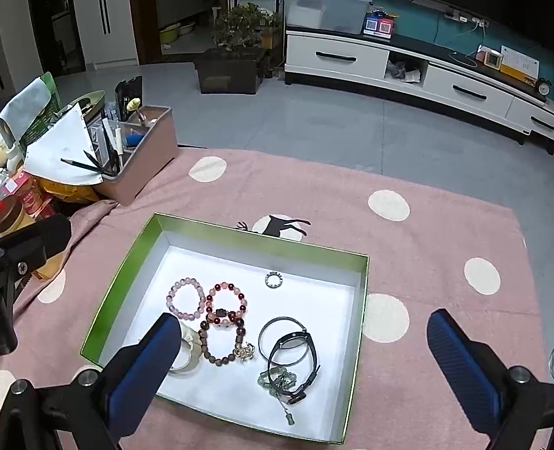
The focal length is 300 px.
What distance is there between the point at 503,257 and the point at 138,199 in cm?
63.9

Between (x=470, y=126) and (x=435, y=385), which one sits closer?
(x=435, y=385)

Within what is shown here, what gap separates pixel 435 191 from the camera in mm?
487

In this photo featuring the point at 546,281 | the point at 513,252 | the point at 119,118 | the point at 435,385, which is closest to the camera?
the point at 435,385

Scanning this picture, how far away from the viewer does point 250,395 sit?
0.287 m

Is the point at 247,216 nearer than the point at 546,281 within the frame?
Yes

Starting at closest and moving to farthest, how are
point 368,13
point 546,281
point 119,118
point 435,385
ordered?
point 435,385 → point 119,118 → point 546,281 → point 368,13

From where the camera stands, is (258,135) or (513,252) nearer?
(513,252)

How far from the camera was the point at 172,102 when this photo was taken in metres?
1.639

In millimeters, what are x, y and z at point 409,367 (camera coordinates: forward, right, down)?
(299, 154, 172)

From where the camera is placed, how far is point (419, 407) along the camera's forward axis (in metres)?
0.264

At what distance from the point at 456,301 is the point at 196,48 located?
298.1cm

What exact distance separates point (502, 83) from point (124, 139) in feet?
6.177

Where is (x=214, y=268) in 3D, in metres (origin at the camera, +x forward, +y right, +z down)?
(0.391, -0.085, 0.059)

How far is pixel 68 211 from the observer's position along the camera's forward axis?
1.531ft

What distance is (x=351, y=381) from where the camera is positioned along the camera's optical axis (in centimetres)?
23.7

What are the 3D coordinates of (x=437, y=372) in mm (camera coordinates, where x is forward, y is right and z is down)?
(290, 192, 181)

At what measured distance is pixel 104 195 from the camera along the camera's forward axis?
48.6 centimetres

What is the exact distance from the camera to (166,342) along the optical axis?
3.85 inches

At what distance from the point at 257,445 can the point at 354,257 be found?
0.782 ft

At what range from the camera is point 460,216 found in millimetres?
451

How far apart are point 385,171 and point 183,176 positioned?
0.950 metres

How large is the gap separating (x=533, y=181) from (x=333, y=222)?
1598mm
